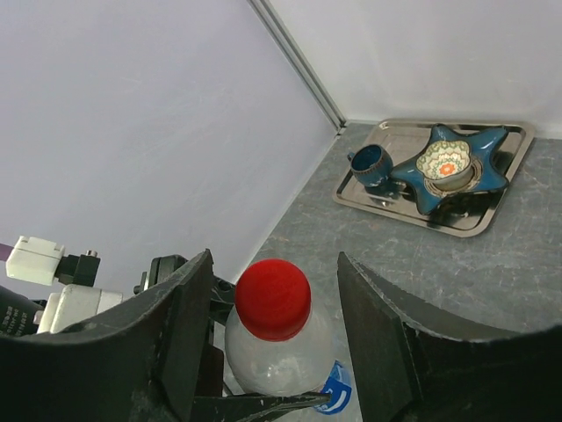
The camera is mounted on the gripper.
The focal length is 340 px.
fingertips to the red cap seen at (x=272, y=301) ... 0.019 metres.
